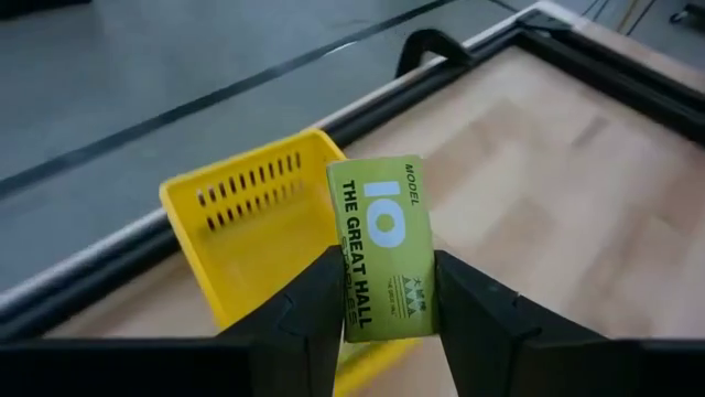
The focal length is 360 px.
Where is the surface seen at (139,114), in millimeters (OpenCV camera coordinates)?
(-909, -370, 1486)

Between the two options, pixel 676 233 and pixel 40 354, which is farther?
pixel 676 233

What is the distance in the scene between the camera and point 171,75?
1.67 meters

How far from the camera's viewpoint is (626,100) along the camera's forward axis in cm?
49.0

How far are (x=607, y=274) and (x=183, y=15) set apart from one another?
2382 mm

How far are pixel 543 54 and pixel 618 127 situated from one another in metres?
0.16

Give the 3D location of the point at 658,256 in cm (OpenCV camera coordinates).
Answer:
(28.3, 5.1, 33.0)

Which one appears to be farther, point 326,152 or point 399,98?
point 399,98

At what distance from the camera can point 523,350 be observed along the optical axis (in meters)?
0.06

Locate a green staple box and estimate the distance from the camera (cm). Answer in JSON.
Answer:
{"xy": [382, 248], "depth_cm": 9.9}

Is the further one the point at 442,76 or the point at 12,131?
the point at 12,131

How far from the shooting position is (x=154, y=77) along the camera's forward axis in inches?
65.05

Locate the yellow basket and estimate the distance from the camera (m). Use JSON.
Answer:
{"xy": [245, 210], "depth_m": 0.280}

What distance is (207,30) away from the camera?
6.441 ft

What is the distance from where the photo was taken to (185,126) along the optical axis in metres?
1.45

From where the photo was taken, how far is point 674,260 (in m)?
0.33

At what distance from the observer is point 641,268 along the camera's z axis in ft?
1.04

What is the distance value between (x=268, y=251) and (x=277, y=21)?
217.1cm

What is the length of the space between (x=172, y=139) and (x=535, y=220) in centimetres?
140.4
